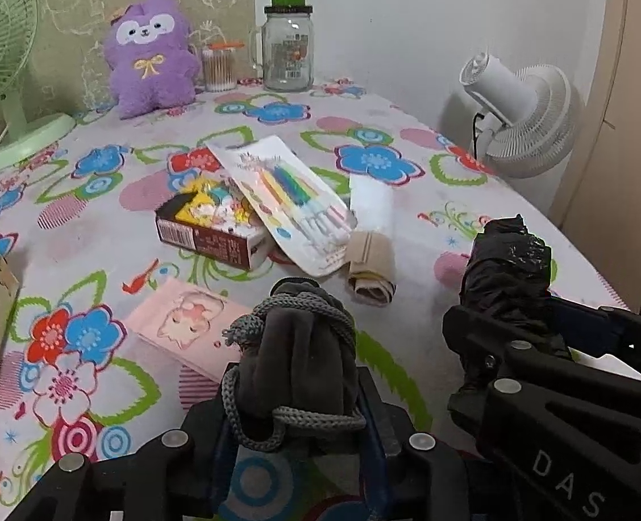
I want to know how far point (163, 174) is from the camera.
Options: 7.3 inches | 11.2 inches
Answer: 11.2 inches
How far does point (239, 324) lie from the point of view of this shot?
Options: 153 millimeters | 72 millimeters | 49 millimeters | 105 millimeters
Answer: 105 millimeters
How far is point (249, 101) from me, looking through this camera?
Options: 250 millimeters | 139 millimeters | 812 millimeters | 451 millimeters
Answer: 451 millimeters
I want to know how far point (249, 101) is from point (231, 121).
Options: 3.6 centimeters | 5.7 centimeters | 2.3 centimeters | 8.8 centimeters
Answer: 8.8 centimeters
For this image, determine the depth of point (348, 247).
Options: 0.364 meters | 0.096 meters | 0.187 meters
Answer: 0.187 meters
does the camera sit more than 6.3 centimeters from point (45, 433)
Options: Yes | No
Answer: Yes
